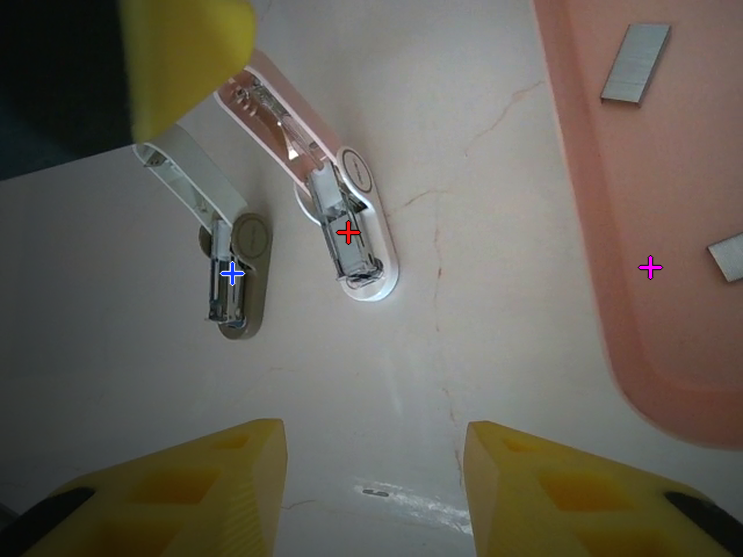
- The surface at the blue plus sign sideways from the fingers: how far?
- Left by 7.1 centimetres.
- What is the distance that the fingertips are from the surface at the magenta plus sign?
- About 11.2 centimetres.
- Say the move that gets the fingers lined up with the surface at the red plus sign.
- Left by 1.1 centimetres / up by 0.3 centimetres.
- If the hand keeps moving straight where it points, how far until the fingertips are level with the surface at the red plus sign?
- About 11.3 centimetres.
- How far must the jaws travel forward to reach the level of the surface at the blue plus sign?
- About 13.5 centimetres.
